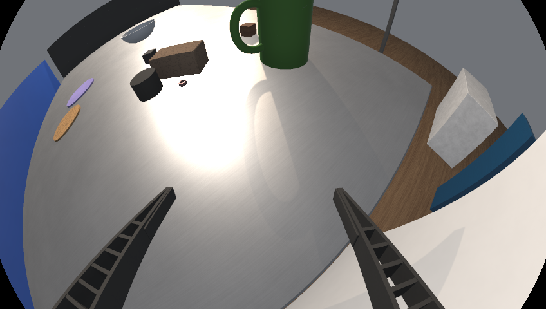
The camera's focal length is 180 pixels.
Tell me whether the cube at (149, 55) or the coaster at (72, 120) is closer to the end effector's fingertips. -> the cube
For the fingertips, which is closer: the cube at (248, 29) or the box at (180, 60)? -> the box
how far left right up down to get on the nut at (182, 83)
Use centimeters. -> left: 9.8cm, then up: 5.2cm
left/right + up/down from the tool axis to the mug at (277, 31)
Use centimeters. -> right: 1.8cm, then up: 10.4cm
Left/right offset of the cap at (146, 84) with respect to the end effector, in centimeters? -> left: 14.1cm
Estimate the distance from the fingertips to the surface at (290, 167). Use centimeters. -> 5.4cm
Does the surface at (239, 233) lie left or right of the jaws? -> left
